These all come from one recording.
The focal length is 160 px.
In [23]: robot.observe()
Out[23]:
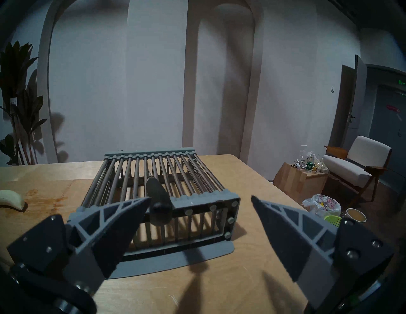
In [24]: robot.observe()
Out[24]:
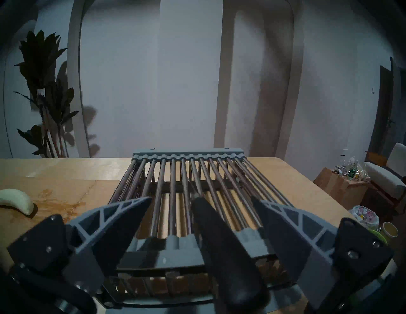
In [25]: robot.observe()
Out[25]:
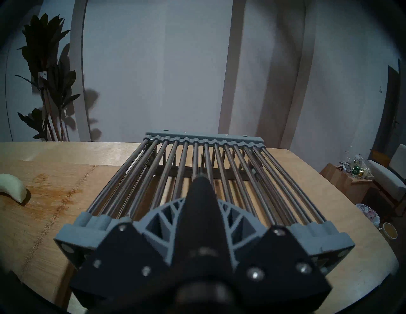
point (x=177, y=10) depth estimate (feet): 3.2
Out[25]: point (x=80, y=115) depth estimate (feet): 4.3
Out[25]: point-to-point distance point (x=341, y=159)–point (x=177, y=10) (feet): 7.8
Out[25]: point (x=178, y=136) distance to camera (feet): 0.8
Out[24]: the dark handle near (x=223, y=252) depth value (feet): 0.2
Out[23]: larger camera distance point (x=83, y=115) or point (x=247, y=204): point (x=83, y=115)
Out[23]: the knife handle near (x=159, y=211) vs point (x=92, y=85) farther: point (x=92, y=85)
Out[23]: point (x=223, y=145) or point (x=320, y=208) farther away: point (x=223, y=145)
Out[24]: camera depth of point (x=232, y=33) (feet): 4.2
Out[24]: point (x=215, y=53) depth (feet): 3.9
